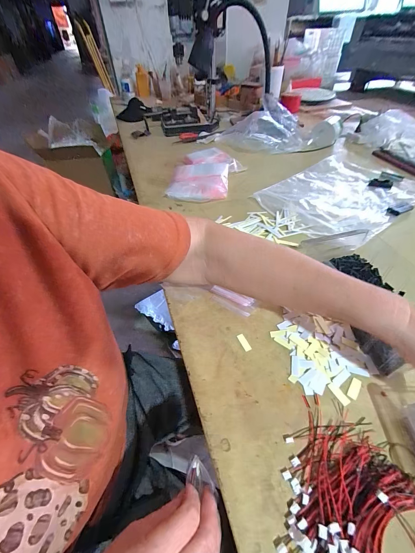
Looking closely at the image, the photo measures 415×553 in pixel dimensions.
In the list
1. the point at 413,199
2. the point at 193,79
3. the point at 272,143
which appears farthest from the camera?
the point at 193,79

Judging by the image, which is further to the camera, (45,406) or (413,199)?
(413,199)

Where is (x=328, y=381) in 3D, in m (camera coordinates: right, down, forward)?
(0.159, 0.138, 0.321)

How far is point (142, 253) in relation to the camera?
0.838 ft

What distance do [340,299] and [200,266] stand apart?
0.530 feet

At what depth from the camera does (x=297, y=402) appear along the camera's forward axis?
0.306m

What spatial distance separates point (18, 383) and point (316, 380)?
328 mm

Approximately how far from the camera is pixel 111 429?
294mm

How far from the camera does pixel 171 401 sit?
547 mm

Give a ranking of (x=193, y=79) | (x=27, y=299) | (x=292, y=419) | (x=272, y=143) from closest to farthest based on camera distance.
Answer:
(x=27, y=299), (x=292, y=419), (x=272, y=143), (x=193, y=79)

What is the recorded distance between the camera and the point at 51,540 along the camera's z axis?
0.753ft

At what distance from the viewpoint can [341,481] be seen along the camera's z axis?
9.65 inches

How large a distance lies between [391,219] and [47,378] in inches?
28.02

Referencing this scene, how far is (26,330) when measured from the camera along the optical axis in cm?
20.5

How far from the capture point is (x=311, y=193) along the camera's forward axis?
64.3cm

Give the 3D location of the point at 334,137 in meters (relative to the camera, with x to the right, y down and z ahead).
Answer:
(0.459, -0.505, 0.883)

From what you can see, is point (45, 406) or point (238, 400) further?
point (238, 400)

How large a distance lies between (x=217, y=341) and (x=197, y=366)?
1.88 inches

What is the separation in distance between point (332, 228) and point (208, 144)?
62.6cm

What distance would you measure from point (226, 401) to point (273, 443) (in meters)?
0.068

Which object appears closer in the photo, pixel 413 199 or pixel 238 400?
pixel 238 400

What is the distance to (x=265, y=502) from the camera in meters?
0.244

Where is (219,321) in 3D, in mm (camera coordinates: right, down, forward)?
(20, 72, 393)
